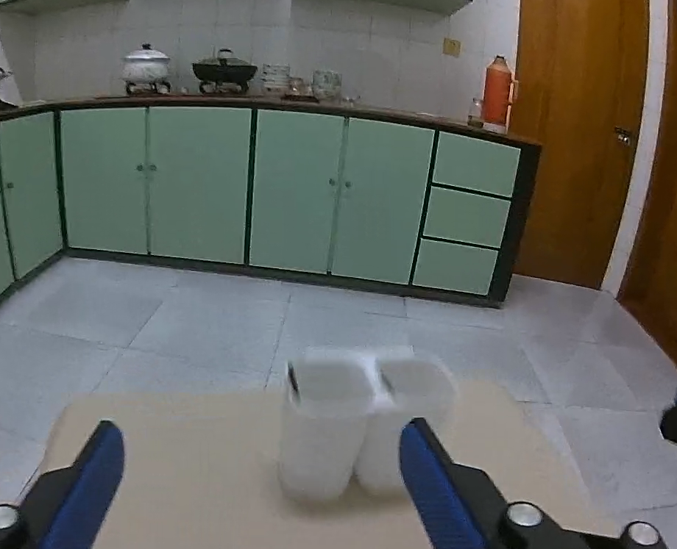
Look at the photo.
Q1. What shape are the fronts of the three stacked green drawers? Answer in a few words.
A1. Roughly rectangular

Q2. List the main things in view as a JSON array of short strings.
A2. ["white two-part holder", "beige table", "green cabinets", "countertop", "white lidded pot", "dark lidded pan", "orange flask", "wooden door", "tiled floor", "blue and black gripper fingers"]

Q3. For the log: distance between the spot at (293,378) and the white two-compartment utensil holder at (360,430)?
A3. around 0.07 meters

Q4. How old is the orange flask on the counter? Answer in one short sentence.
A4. The photo can't show how old the flask is.

Q5. Range to the spot at (293,378)?
A5. around 0.37 meters

Q6. What's the distance from my viewpoint to the spot at pixel (20,153)?
A6. around 1.47 meters

Q7. At what distance from the camera does the white two-compartment utensil holder at (360,430) appear?
A7. around 0.36 meters

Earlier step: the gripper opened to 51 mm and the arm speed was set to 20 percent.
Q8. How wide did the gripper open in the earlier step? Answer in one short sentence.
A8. The gripper opened to 51 mm.

